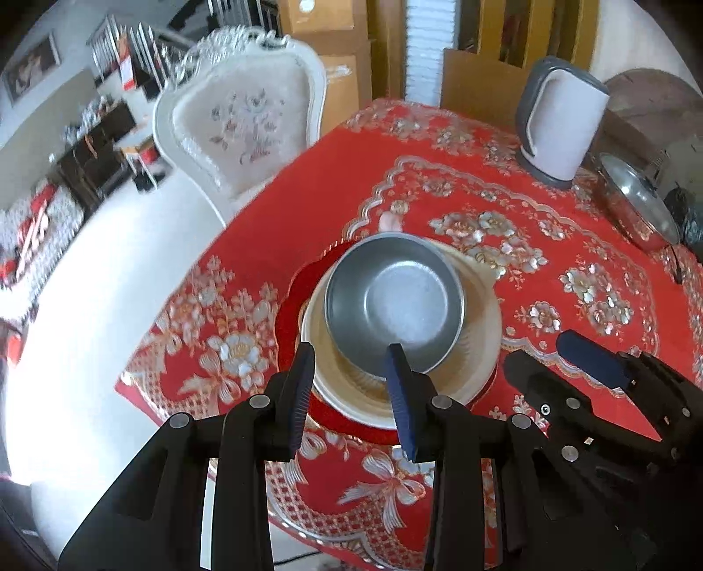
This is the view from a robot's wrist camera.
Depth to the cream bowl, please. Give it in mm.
181 millimetres
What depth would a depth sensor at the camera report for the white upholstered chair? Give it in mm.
599 millimetres
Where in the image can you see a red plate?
(295, 286)
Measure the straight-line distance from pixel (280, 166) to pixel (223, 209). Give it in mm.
215 millimetres
